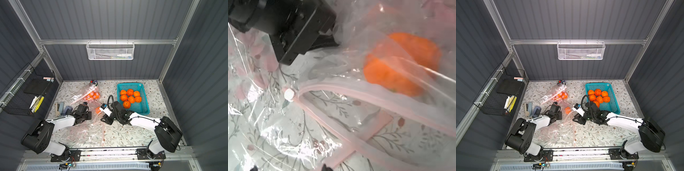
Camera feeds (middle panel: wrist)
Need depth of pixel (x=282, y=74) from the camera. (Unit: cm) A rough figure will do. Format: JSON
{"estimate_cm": 25}
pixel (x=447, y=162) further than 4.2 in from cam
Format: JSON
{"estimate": true}
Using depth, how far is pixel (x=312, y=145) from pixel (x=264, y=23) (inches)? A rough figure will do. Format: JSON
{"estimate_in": 6}
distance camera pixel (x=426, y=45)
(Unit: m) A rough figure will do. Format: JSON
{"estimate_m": 0.19}
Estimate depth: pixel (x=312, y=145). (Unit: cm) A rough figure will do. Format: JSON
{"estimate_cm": 22}
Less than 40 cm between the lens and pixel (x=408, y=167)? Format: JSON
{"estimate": true}
